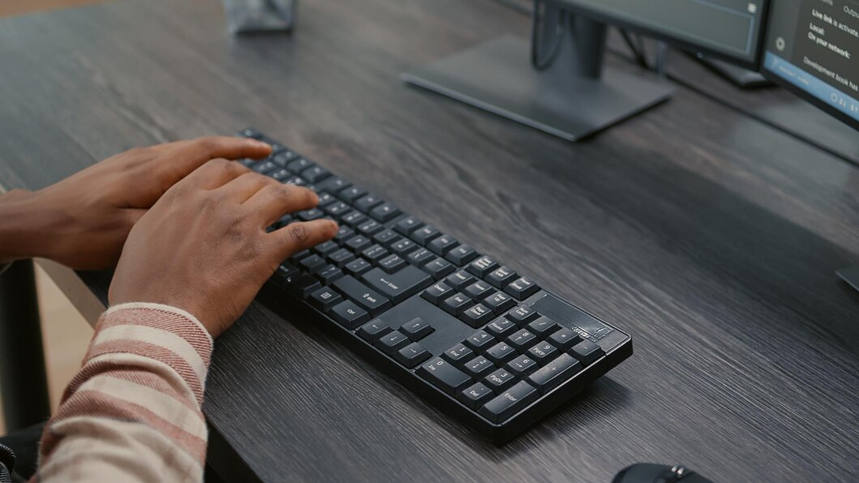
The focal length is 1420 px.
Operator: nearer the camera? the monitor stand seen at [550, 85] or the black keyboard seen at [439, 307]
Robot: black keyboard
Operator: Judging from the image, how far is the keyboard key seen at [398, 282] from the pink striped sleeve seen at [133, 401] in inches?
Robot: 8.7
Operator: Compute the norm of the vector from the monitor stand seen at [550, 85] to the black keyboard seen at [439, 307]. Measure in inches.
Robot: 17.5
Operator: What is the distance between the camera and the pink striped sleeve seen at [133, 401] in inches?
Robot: 35.8
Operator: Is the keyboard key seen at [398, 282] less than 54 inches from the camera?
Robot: Yes
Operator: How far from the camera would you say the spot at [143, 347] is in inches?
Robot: 37.2
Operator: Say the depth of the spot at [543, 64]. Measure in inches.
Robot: 55.8
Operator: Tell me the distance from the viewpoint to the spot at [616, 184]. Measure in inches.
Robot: 48.3
